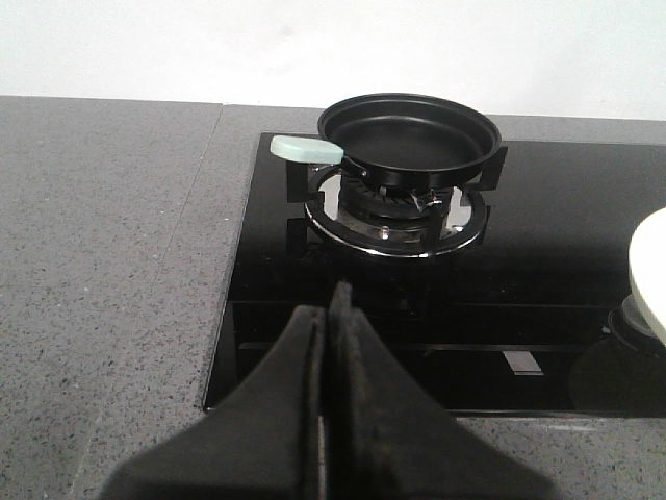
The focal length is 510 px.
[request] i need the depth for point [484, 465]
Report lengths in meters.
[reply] roughly 0.062 m
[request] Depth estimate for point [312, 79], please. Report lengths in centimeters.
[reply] roughly 71.2 cm
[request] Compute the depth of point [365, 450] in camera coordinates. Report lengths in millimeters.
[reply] roughly 71 mm
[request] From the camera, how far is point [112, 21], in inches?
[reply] roughly 25.9 in
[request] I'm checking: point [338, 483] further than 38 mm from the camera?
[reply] yep
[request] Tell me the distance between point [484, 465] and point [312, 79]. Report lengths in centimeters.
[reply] roughly 69.3 cm
